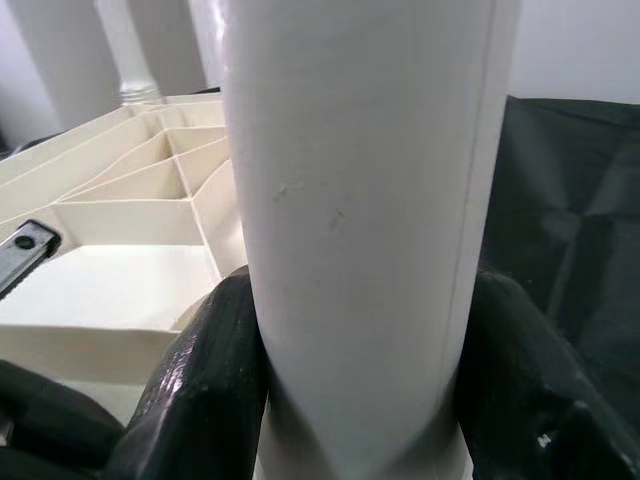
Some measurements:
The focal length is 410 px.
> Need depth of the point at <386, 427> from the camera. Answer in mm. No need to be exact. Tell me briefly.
63 mm from the camera.
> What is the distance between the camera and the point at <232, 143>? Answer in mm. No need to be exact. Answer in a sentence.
It's roughly 59 mm from the lens.
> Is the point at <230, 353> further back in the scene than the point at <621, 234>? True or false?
false
